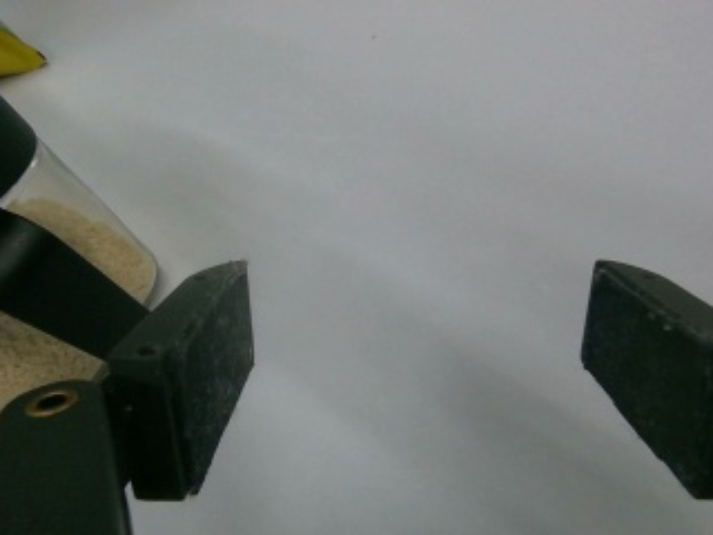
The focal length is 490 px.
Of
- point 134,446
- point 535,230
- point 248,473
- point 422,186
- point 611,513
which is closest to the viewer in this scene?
point 134,446

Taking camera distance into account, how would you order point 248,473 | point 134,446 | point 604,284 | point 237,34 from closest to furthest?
point 134,446, point 604,284, point 248,473, point 237,34

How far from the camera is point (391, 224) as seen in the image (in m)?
0.178

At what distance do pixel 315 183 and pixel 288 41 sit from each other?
10.2cm

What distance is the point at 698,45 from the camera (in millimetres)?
194

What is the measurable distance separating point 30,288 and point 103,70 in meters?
0.210

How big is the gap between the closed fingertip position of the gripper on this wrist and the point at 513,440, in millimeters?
54

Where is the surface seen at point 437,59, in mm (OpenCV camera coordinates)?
(38, -96, 222)

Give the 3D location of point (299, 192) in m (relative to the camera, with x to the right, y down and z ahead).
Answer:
(-0.022, -0.030, 0.195)

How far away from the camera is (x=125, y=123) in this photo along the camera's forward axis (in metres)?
0.241

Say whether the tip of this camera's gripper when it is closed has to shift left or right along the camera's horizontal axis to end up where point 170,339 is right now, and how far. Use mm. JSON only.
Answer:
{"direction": "left", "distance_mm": 41}

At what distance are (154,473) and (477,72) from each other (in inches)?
7.93

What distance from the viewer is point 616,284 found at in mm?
85

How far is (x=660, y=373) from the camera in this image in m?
0.075

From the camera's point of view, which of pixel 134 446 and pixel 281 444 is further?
pixel 281 444

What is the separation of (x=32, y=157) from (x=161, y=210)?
0.264ft

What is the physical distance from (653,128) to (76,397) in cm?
19.9

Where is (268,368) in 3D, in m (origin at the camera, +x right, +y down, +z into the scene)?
(-0.028, 0.033, 0.158)

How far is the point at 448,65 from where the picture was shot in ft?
0.715

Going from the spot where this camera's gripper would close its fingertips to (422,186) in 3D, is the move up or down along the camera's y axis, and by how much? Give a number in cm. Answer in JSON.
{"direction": "up", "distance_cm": 3.8}

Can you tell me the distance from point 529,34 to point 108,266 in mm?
201

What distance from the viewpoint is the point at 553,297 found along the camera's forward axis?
150mm

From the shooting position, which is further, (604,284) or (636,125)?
(636,125)

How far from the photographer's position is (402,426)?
5.48 inches

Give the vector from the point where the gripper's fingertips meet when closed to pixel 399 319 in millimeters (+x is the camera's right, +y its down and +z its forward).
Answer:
(0, 11, 45)

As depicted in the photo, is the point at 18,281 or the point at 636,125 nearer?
the point at 18,281

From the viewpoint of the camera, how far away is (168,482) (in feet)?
0.226
